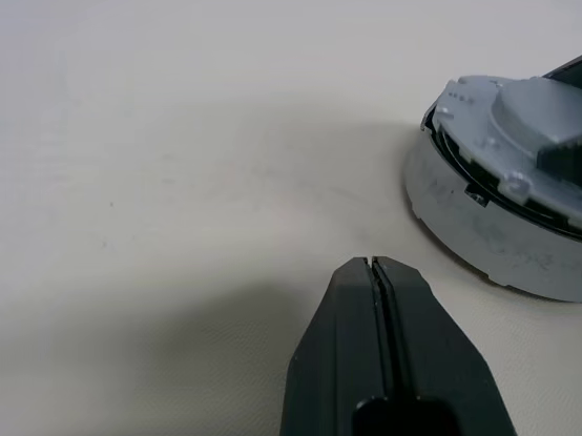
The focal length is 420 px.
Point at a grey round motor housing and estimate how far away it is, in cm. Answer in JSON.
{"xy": [494, 229], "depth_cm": 11.7}
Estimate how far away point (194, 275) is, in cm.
10.9
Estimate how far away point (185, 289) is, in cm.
10.6
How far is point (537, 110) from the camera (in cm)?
11.9
